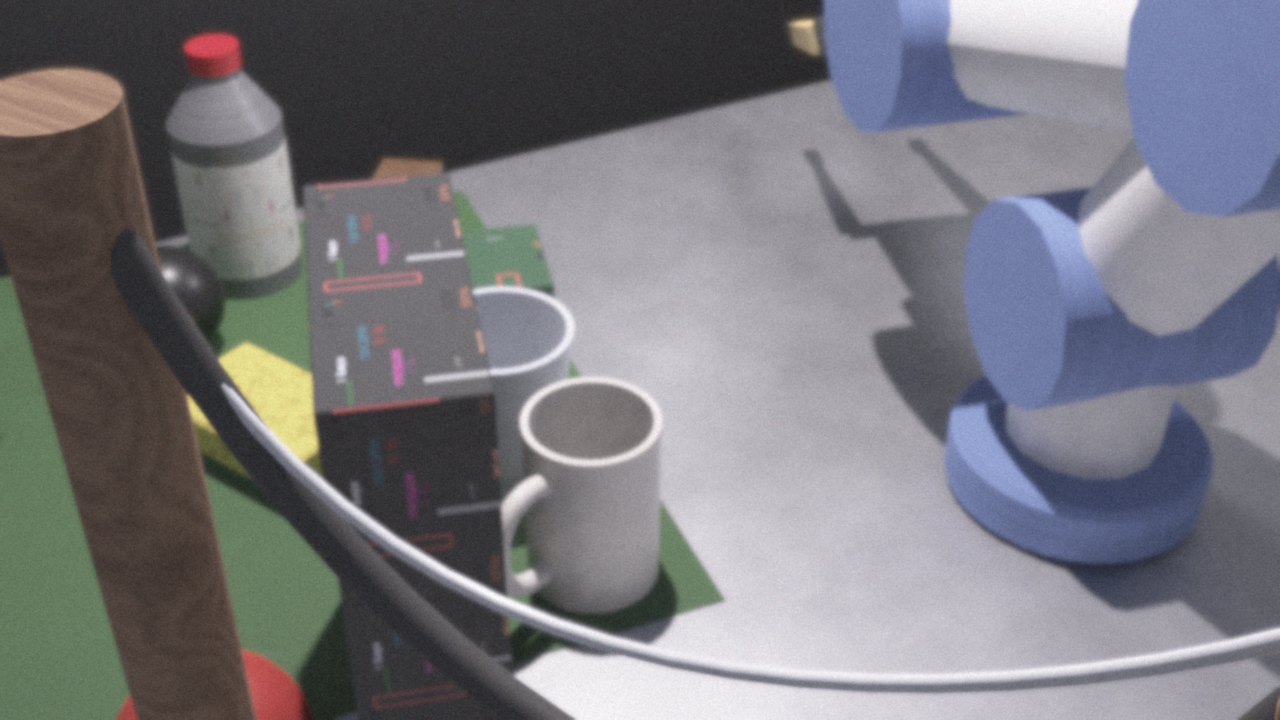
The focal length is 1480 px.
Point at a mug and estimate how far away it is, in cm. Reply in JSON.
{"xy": [588, 501], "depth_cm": 67.5}
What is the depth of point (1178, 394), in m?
0.87
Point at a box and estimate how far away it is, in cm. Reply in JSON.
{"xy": [406, 421], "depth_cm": 49.6}
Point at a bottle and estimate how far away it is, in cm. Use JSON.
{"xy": [234, 174], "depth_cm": 88.4}
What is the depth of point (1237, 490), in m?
0.80
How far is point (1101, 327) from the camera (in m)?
0.67
